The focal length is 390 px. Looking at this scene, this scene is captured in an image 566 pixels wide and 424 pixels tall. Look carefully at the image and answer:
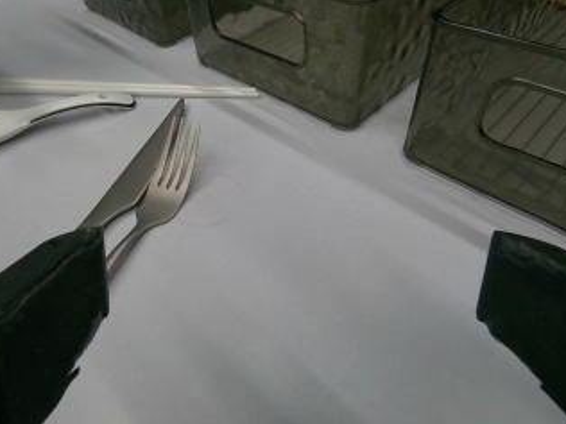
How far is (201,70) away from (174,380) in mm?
233

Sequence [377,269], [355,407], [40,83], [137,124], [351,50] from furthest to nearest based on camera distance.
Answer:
1. [40,83]
2. [137,124]
3. [351,50]
4. [377,269]
5. [355,407]

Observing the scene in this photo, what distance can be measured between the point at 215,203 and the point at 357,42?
0.11 metres

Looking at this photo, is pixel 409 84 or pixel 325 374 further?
pixel 409 84

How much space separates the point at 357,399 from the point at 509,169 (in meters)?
0.13

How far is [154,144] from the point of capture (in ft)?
0.77

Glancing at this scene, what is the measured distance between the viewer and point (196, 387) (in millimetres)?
141

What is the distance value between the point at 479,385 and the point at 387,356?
3.1 cm

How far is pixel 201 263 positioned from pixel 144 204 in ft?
0.17

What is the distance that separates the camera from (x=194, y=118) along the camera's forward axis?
0.25 m

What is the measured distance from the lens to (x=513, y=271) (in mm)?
83

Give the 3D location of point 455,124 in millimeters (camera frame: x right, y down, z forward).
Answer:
(82, -42, 193)

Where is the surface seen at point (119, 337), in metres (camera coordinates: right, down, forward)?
(-0.067, 0.052, 0.155)

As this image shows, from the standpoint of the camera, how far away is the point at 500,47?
0.527 feet

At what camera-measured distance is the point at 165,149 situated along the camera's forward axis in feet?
0.75

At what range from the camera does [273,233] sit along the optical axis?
0.619ft

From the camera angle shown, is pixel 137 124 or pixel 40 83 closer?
pixel 137 124

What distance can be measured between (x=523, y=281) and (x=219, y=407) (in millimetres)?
106

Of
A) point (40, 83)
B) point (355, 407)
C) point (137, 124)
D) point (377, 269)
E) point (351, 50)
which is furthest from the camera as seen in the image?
point (40, 83)

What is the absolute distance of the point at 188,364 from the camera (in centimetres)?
14.7

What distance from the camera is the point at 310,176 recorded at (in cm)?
21.4

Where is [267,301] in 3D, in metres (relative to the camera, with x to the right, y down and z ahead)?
(-0.007, 0.038, 0.164)
